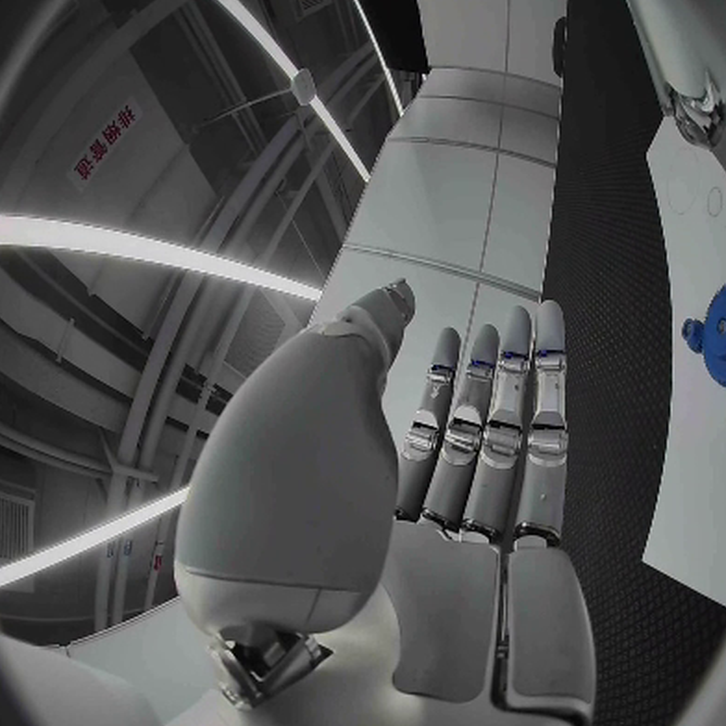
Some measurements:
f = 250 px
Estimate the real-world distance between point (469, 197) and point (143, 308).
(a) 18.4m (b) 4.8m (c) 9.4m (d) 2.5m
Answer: (d) 2.5m
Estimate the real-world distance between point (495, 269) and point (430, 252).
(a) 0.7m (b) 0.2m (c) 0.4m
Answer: (c) 0.4m
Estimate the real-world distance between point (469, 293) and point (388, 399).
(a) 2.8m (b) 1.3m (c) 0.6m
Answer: (c) 0.6m
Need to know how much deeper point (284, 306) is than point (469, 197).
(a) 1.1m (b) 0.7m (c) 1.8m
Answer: (c) 1.8m
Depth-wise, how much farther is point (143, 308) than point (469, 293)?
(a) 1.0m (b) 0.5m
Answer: (b) 0.5m
